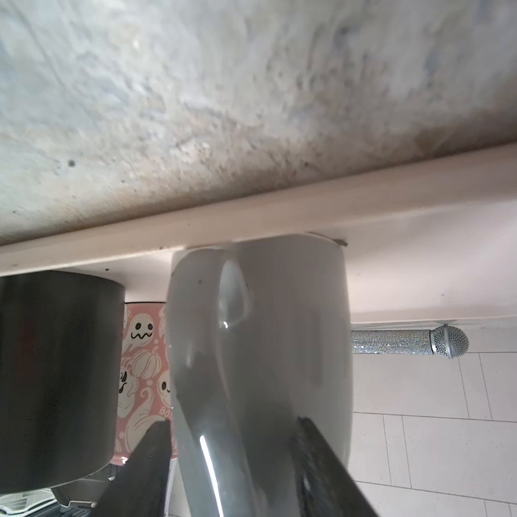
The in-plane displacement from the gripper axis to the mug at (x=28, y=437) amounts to 0.09 meters left and 0.05 meters down.
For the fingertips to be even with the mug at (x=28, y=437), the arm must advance 0.03 meters.
